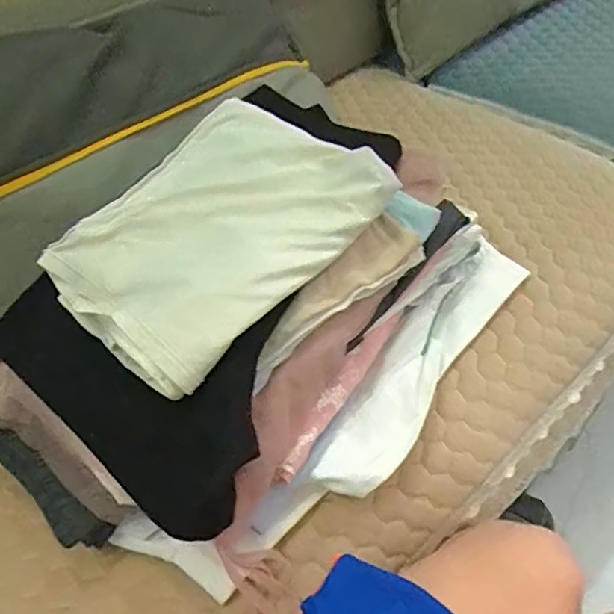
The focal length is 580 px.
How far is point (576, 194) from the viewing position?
0.763 m

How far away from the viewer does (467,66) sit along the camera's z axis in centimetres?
105.2

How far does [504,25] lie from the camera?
1.107 m

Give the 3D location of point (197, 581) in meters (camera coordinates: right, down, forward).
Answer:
(-0.088, 0.221, 0.465)

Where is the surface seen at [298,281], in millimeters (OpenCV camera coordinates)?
(-7, -20, 470)

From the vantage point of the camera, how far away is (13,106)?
76.2 centimetres

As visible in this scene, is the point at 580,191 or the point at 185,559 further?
the point at 580,191

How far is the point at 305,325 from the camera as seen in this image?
1.562ft

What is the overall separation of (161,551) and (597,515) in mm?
759

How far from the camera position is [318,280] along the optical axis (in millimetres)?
482

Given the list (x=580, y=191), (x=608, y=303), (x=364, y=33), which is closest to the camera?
(x=608, y=303)

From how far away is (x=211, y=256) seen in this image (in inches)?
19.56

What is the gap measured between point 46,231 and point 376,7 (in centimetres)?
75.2

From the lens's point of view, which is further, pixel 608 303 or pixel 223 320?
pixel 608 303

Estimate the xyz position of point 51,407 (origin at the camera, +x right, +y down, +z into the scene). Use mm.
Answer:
(-233, 92, 526)

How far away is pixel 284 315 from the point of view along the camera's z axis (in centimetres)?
46.2

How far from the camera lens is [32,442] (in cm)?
53.2

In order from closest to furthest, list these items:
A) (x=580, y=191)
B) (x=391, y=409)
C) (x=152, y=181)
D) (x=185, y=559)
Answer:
(x=185, y=559) < (x=391, y=409) < (x=152, y=181) < (x=580, y=191)

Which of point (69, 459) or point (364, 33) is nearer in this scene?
point (69, 459)

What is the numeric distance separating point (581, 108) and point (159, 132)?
696 mm

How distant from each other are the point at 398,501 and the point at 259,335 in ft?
0.684

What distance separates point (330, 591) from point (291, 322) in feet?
0.653

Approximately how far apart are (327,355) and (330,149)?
0.639 ft
